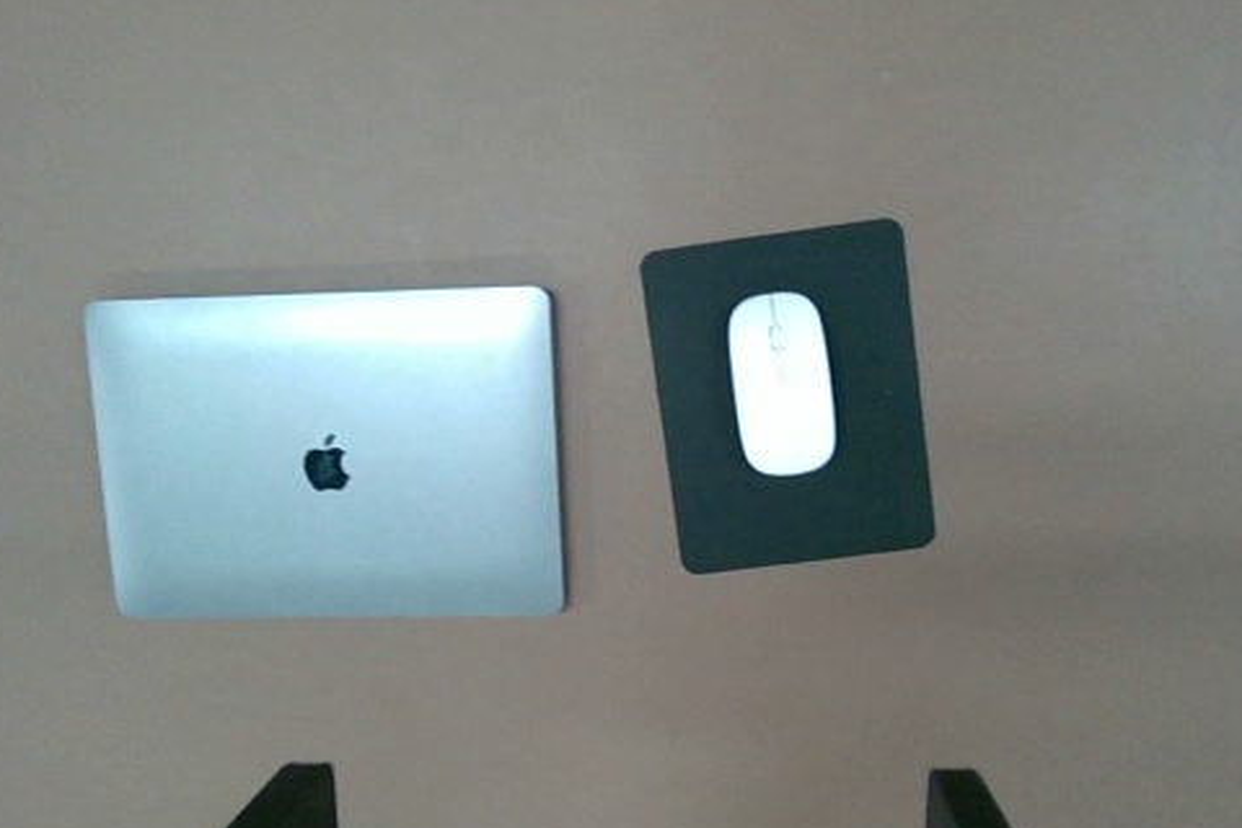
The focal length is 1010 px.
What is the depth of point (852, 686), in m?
0.657
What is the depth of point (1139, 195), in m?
0.609
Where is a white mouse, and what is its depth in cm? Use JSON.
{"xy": [774, 332], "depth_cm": 61.2}
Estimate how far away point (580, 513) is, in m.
0.652
